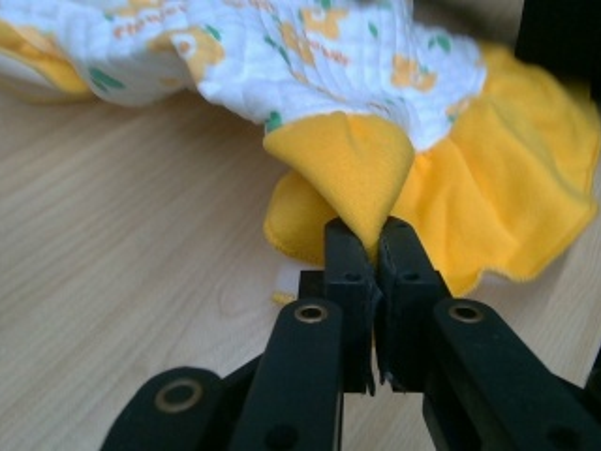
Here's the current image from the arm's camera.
the surface at (573,132) depth from viewpoint ... 20.7 cm
depth to the surface at (286,232) ... 14.1 cm
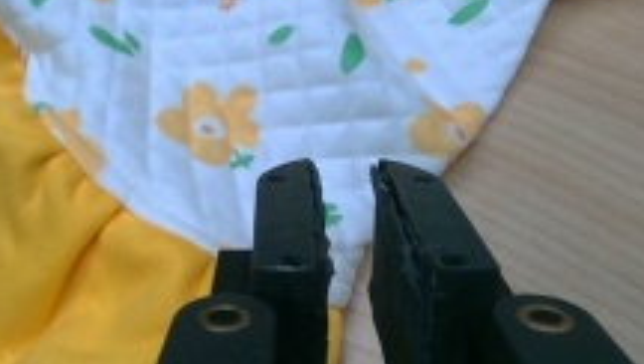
the surface at (67,308) depth from viewpoint ... 16.9 cm
depth to the surface at (544,150) ... 18.5 cm
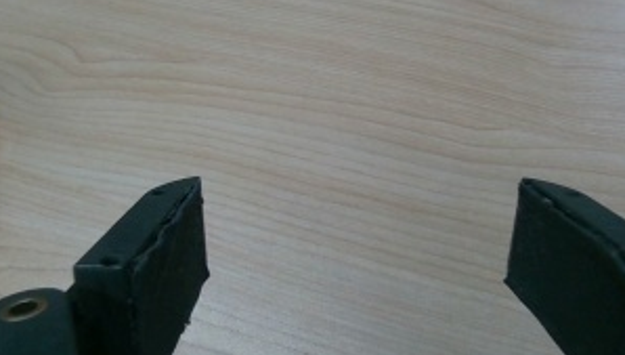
the surface at (365,269) depth from viewpoint ... 15.7 cm
depth to the surface at (217,183) ... 18.8 cm
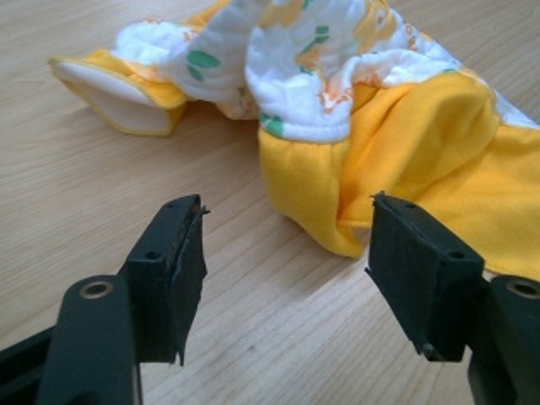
the surface at (525,198) depth from viewpoint ... 16.7 cm
depth to the surface at (97,206) ... 18.2 cm
